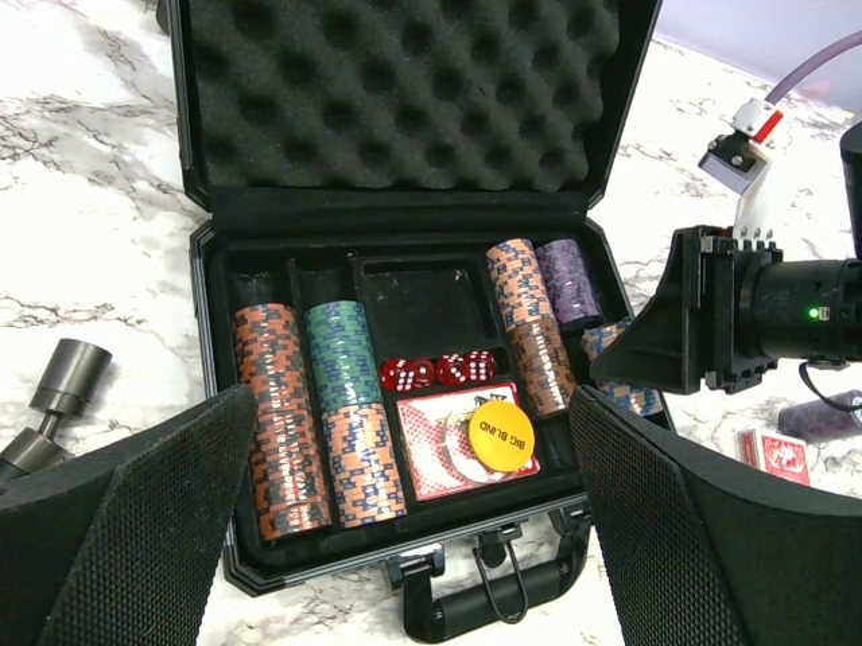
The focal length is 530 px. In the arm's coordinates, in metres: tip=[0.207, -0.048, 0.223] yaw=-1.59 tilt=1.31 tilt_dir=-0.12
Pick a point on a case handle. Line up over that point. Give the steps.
Case handle: at (501, 599)
Going straight down, the gripper lands at: (313, 478)
Gap right in the image ~ 0.128 m
Gap up in the image ~ -0.064 m
Image right, in the arm's axes = (cos(yaw), sin(yaw)) = (cos(-1.59), sin(-1.59)) = (-0.019, -1.000)
Image up, in the arm's axes = (-sin(yaw), cos(yaw)) = (1.000, -0.019)
Move = gap right * image right + gap up * image up = 0.128 * (-0.019, -1.000) + (-0.064) * (1.000, -0.019) = (-0.066, -0.127) m
New position = tip + move = (0.207, -0.048) + (-0.066, -0.127) = (0.141, -0.175) m
Length of the move = sqrt((-0.066)**2 + (-0.127)**2) = 0.143 m
Already lined up (within 0.02 m)? 0.143 >= 0.02, so no
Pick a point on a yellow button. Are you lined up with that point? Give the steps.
Yellow button: at (501, 434)
Going straight down, the gripper lands at: (313, 478)
Gap right in the image ~ 0.121 m
Gap up in the image ~ 0.036 m
Image right, in the arm's axes = (cos(yaw), sin(yaw)) = (cos(-1.59), sin(-1.59)) = (-0.019, -1.000)
Image up, in the arm's axes = (-sin(yaw), cos(yaw)) = (1.000, -0.019)
Move = gap right * image right + gap up * image up = 0.121 * (-0.019, -1.000) + 0.036 * (1.000, -0.019) = (0.034, -0.122) m
New position = tip + move = (0.207, -0.048) + (0.034, -0.122) = (0.241, -0.170) m
Length of the move = sqrt(0.034**2 + (-0.122)**2) = 0.127 m
Lined up (within 0.02 m)? 0.127 >= 0.02, so no
